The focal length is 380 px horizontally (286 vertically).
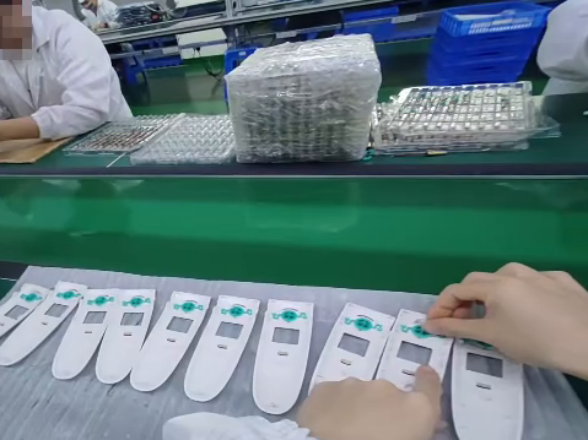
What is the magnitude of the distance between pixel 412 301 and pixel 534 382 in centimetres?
10.8

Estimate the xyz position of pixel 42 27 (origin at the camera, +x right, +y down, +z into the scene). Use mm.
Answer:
(-594, -615, 852)

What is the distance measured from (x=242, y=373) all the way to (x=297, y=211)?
51.7 cm

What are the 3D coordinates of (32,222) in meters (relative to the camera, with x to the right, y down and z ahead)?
(-0.838, 0.001, 1.080)

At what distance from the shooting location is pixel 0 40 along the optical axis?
802 mm

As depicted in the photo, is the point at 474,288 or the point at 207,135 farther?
the point at 207,135

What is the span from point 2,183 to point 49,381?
3.083 ft

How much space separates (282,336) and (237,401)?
8.7 cm

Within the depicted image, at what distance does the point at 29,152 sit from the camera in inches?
33.92

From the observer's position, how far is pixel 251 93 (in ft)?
2.024

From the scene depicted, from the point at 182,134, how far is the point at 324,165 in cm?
33.5

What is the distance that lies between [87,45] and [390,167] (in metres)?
0.823

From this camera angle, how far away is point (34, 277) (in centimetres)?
41.1

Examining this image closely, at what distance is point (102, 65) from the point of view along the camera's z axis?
37.17 inches

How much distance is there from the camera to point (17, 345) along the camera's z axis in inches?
12.77

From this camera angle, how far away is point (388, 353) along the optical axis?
341mm

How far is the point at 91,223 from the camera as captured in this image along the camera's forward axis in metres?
1.297

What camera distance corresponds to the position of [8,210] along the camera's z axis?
38.83 inches

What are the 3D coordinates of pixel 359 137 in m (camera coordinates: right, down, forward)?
(0.090, -0.166, 0.661)
